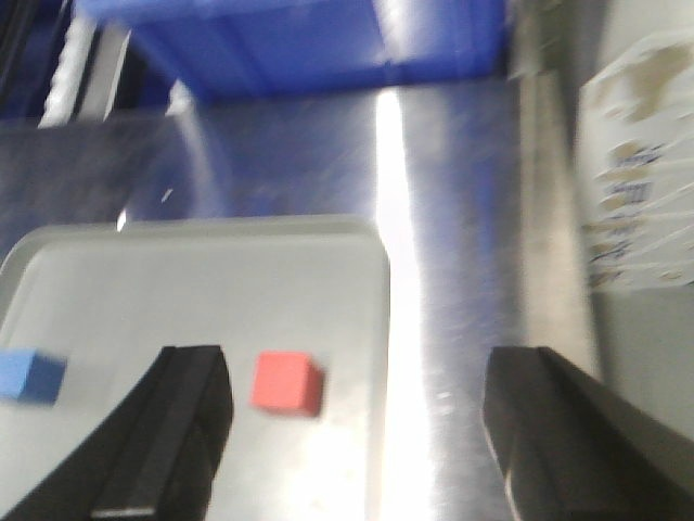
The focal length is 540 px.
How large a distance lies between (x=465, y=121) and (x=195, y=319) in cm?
28.1

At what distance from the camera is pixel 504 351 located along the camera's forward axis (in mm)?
114

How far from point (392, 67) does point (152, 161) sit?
247 mm

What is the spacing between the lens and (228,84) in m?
0.525

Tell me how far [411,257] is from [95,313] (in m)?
0.266

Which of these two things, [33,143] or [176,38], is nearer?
[176,38]

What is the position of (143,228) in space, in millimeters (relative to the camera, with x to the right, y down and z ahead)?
(-176, -13, 464)

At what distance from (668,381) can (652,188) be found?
16.74 inches

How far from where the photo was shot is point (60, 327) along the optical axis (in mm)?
454

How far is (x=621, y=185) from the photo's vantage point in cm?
85.5

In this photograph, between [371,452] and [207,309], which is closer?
[371,452]

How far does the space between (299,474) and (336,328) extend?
0.101 m

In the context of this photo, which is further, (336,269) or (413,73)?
(413,73)

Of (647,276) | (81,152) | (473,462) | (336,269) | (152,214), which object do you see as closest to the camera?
(473,462)

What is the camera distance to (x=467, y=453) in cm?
34.5

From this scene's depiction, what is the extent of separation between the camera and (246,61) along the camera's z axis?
49.2cm

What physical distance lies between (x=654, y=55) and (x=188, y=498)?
2.466 ft

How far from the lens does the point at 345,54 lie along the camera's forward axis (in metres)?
0.477

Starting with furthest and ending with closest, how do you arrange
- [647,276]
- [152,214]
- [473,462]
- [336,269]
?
[647,276]
[152,214]
[336,269]
[473,462]

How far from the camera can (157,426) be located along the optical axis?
0.091 metres

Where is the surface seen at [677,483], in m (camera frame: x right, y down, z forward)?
(0.042, 0.030, 0.069)

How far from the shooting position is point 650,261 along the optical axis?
104.6 cm

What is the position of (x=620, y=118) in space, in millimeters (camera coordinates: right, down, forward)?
(368, -169, 736)
